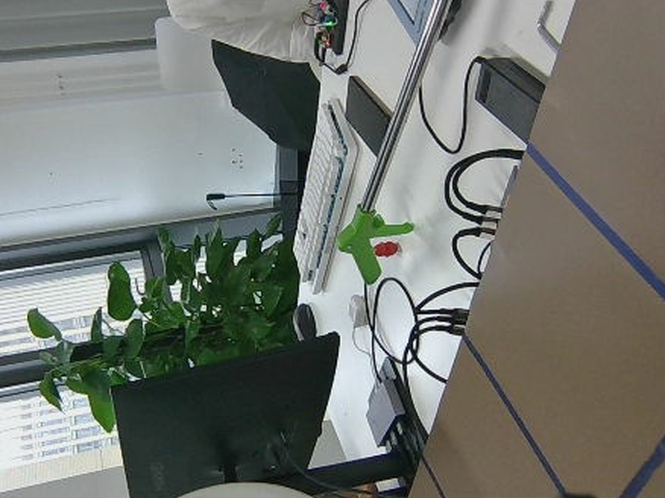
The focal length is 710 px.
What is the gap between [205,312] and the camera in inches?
121.23

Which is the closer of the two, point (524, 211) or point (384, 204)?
point (524, 211)

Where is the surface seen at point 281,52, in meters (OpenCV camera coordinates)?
(-0.111, -0.426, 1.530)

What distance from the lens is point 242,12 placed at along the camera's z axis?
1.502 metres

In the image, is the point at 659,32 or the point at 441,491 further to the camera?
the point at 441,491

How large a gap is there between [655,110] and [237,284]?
2.677 m

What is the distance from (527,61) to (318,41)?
57.8 centimetres

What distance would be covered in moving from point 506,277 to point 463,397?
18.1 cm

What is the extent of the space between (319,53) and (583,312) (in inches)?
31.76

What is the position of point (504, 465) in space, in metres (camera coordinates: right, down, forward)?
(0.175, 0.220, 0.730)

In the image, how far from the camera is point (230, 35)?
61.69 inches

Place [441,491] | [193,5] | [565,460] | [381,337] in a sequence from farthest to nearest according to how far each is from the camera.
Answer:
1. [193,5]
2. [381,337]
3. [441,491]
4. [565,460]

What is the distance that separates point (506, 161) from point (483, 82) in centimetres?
8.7

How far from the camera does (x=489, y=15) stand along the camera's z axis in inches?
30.22

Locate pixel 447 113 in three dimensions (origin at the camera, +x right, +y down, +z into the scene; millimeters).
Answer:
(141, -168, 887)

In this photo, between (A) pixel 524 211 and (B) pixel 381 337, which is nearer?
(A) pixel 524 211

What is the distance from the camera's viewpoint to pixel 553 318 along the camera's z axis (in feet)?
2.015

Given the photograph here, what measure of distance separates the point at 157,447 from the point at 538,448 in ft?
1.857

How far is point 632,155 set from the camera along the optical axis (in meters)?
0.501

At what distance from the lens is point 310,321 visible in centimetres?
160.5

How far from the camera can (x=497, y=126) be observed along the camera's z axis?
0.782 meters

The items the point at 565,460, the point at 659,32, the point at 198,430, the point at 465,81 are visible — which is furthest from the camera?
the point at 198,430

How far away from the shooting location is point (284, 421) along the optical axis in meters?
1.081
